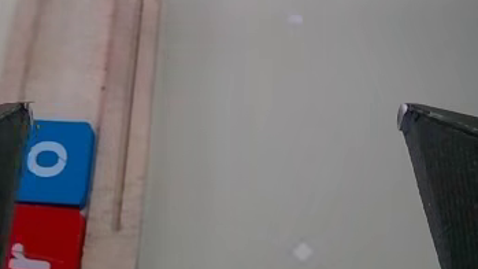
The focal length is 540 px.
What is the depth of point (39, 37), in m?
0.221
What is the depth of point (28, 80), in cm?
21.2
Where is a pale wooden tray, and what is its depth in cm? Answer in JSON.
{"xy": [82, 39], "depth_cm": 22.0}
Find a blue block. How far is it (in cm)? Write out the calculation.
Position in the image: (59, 155)
Endpoints: (53, 204), (60, 122)
Apparent size = √((60 − 53)² + (204 − 122)²) = 82 px
Actual size ≈ 3.0 cm
Distance = focal length × actual size ÷ apparent size = 540 × 3.0 ÷ 82 = 19.8 cm
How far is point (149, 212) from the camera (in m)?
0.191
